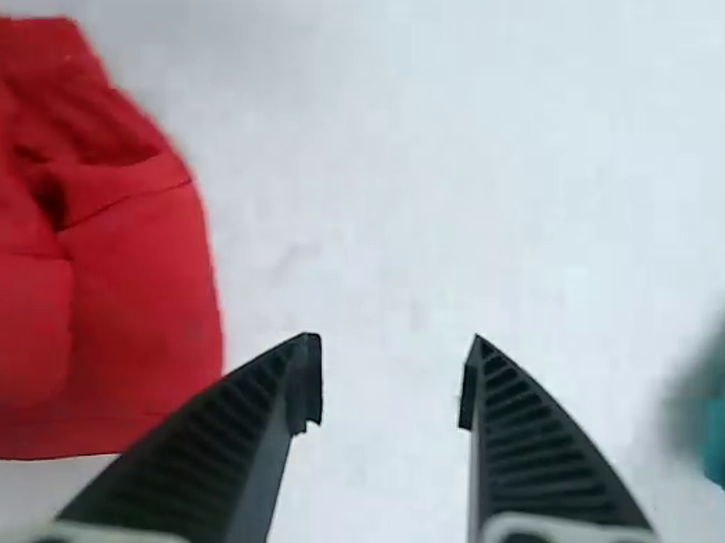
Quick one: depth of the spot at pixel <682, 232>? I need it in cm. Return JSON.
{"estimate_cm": 22.7}
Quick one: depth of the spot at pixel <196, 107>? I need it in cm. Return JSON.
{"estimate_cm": 21.8}
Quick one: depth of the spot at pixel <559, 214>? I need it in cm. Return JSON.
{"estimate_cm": 22.6}
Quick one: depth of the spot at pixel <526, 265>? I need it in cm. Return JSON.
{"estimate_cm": 22.8}
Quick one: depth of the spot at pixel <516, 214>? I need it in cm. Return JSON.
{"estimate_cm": 22.6}
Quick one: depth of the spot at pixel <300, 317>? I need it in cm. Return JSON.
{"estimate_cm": 23.0}
